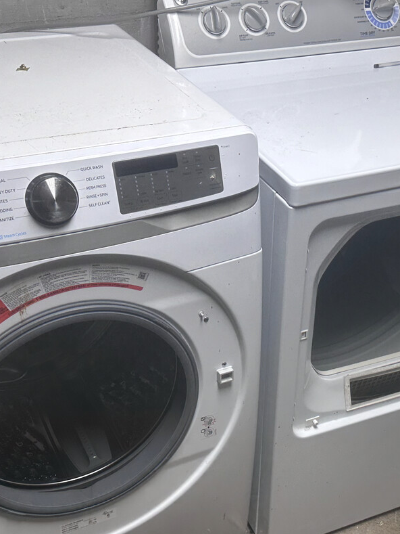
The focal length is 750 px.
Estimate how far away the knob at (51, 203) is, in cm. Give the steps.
Opposite edges: (51, 172), (51, 227)
Physical size ≈ 7.7 cm
Size in pixels = 227 − 172 = 55 px
Distance = focal length × physical size ÷ size in pixels = 750 × 7.7 ÷ 55 = 105.0 cm
